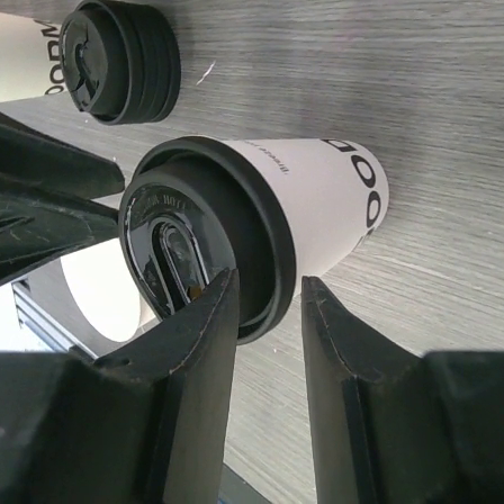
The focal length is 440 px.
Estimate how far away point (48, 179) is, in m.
0.20
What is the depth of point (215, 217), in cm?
15.1
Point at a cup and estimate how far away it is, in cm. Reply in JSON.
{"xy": [276, 210], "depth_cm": 15.7}
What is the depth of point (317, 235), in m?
0.18
